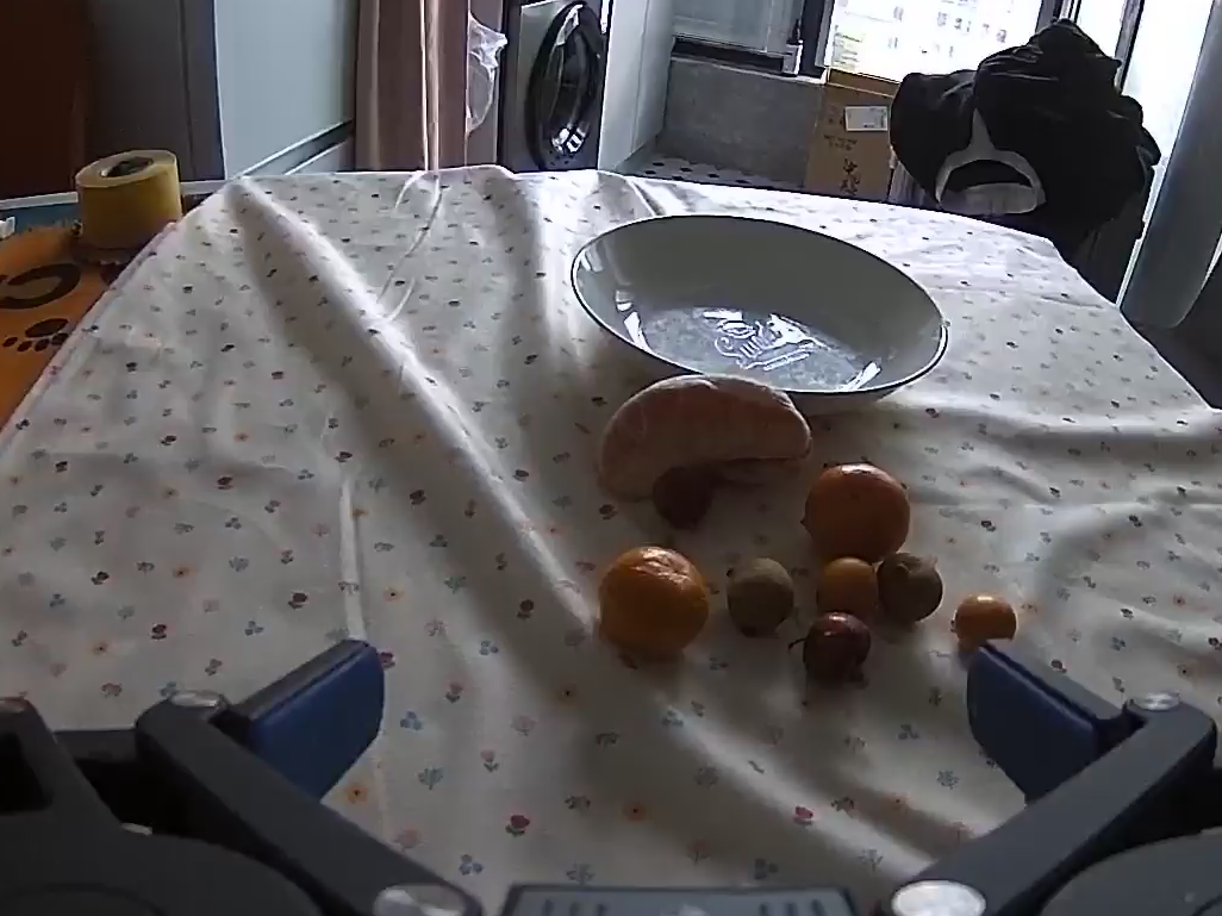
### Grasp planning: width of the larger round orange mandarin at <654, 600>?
roughly 3.8 cm

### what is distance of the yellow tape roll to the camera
roughly 52.4 cm

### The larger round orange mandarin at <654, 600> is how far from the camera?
roughly 30.1 cm

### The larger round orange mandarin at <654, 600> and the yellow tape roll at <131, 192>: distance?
roughly 49.5 cm

